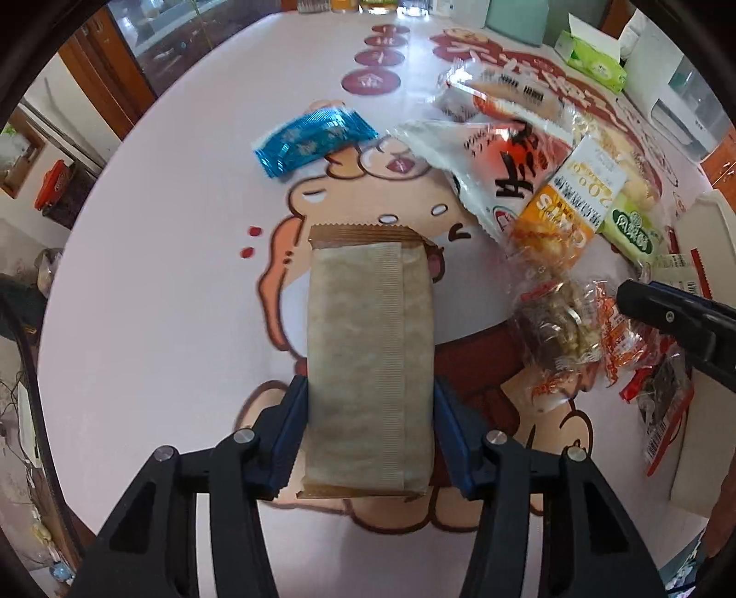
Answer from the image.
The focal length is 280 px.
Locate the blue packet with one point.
x=315, y=137
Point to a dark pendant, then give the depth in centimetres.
dark pendant not visible
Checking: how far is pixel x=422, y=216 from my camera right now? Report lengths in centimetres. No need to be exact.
16 centimetres
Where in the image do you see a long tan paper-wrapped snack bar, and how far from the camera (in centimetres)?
x=368, y=349, 11 centimetres
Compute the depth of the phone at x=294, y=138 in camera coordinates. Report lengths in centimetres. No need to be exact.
no phone visible
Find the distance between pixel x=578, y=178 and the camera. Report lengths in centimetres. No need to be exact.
13 centimetres
